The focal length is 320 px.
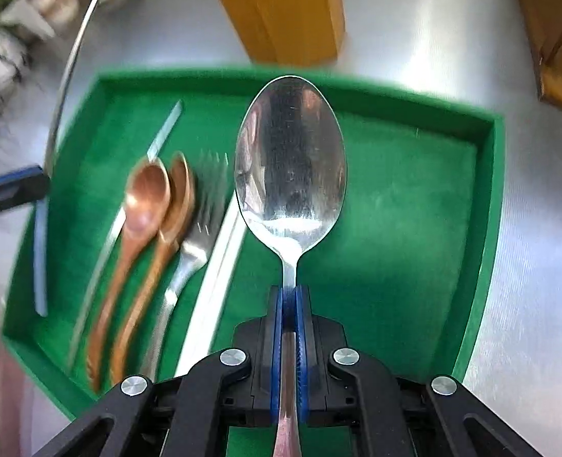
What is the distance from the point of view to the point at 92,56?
1.078 feet

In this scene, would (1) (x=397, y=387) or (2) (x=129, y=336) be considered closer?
(1) (x=397, y=387)

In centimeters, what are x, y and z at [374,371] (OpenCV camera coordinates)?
(2.4, 3.7, 7.2)

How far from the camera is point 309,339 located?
8.7 cm

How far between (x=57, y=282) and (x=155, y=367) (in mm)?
131

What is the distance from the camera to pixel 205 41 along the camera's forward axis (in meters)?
0.268

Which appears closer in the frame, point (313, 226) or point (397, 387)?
point (397, 387)

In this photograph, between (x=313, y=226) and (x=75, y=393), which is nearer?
(x=313, y=226)

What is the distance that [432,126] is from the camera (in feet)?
0.567

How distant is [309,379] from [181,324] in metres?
0.133

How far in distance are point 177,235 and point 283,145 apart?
10.5 cm

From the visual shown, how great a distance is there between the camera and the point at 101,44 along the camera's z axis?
0.332m

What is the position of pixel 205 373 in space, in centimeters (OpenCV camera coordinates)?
(-1.9, 3.6, 7.1)

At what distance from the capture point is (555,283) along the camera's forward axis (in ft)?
0.465

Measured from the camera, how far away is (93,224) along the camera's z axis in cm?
22.6

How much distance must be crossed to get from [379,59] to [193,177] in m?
0.168

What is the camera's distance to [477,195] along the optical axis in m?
0.159

